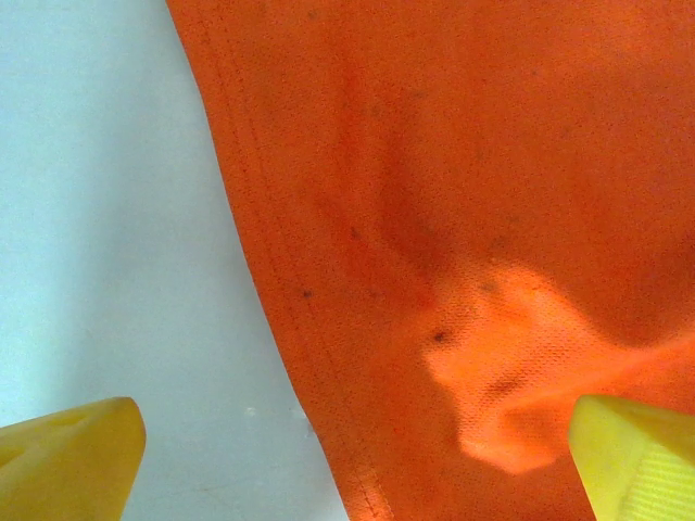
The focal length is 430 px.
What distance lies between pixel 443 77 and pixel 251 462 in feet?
0.52

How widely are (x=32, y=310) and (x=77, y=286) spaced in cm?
2.0

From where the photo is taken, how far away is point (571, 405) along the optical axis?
0.16 meters

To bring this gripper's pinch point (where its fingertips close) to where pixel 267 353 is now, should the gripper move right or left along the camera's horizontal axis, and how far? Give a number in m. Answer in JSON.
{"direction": "left", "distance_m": 0.031}

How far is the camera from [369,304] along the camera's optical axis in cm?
15.2

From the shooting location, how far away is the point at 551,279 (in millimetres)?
146

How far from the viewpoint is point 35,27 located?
0.14 metres

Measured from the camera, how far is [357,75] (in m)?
0.14

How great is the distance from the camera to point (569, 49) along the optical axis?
0.460 feet

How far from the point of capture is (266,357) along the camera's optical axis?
0.16 metres

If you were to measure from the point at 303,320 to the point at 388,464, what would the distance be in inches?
2.50

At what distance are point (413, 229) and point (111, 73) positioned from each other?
0.12 m

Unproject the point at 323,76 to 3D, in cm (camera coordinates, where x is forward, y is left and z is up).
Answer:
(14.1, 0.8, 6.1)

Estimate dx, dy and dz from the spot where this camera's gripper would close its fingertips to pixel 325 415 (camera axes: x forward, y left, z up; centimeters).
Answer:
(6.3, 1.0, -2.2)

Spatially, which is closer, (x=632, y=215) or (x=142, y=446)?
(x=142, y=446)

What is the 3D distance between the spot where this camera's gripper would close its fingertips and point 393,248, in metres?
0.07

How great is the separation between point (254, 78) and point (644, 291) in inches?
6.05

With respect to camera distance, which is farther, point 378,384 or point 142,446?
point 378,384

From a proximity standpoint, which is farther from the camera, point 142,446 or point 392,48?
point 392,48

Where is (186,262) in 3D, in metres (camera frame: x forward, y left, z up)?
(0.151, 0.058, -0.001)

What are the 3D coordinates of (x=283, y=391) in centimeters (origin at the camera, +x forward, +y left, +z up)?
(15.9, 2.4, -4.9)

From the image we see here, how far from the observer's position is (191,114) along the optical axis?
0.14m

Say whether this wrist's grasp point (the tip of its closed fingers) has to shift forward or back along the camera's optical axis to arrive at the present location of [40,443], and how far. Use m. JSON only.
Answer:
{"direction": "back", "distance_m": 0.022}

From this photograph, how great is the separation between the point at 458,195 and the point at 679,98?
3.17 inches

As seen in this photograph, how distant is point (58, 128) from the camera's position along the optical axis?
14.4 centimetres
